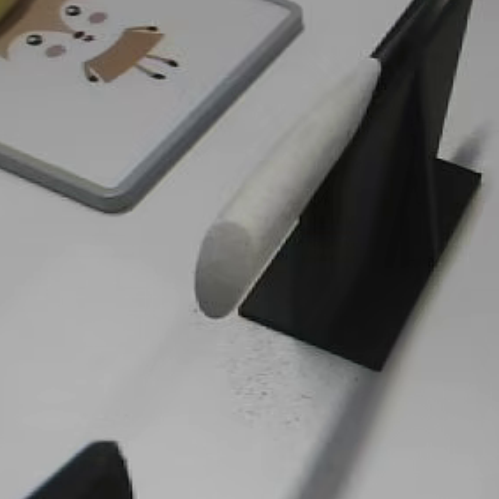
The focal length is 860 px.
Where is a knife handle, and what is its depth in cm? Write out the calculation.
Location: (242, 242)
Endpoints: (260, 164), (308, 200)
Size in pixels = sqrt((308 - 260)^2 + (200 - 164)^2) = 60 px
Real size ≈ 2.0 cm
Depth = focal length * real size / size in pixels = 860 * 2.0 / 60 = 28.7 cm
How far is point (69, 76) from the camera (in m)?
0.53
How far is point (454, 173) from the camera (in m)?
0.51
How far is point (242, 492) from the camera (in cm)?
37.4
